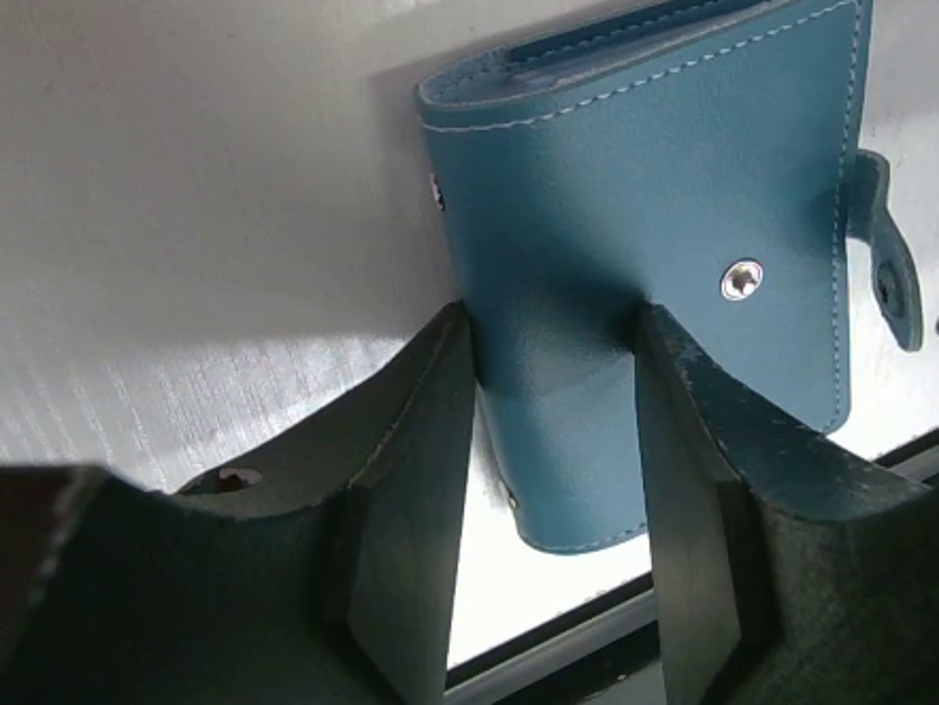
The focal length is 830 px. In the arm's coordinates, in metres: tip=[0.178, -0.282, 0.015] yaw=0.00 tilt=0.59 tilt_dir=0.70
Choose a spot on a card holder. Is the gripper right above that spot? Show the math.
Card holder: at (650, 156)
Spot straight below the gripper: (536, 325)
Gap right in the image ≈ 0.017 m
Gap up in the image ≈ 0.033 m
Image right, in the arm's axes = (cos(yaw), sin(yaw)) = (cos(0.00), sin(0.00)) = (1.000, 0.000)
Image up, in the arm's axes = (-sin(yaw), cos(yaw)) = (0.000, 1.000)
Move = gap right × image right + gap up × image up = 0.017 × (1.000, 0.000) + 0.033 × (0.000, 1.000) = (0.017, 0.033) m
Goal = tip + move = (0.178, -0.282) + (0.017, 0.033) = (0.195, -0.249) m
Length of the move = √(0.017² + 0.033²) = 0.037 m
Lined up (within 0.02 m)? 0.037 ≥ 0.02, so no
